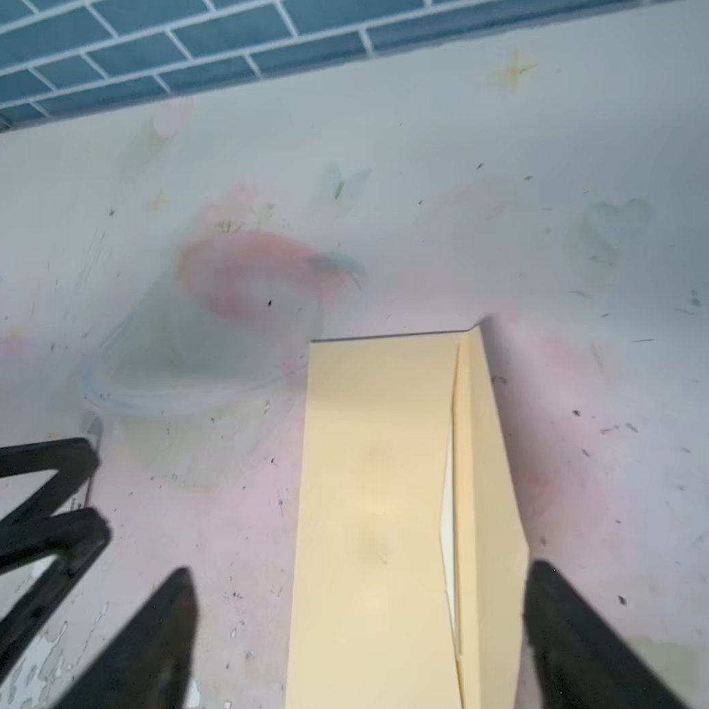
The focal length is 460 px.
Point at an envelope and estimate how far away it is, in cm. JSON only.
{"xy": [413, 551], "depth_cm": 26.6}
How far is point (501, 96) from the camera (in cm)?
33.2
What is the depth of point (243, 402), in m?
0.340
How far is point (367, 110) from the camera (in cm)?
37.7
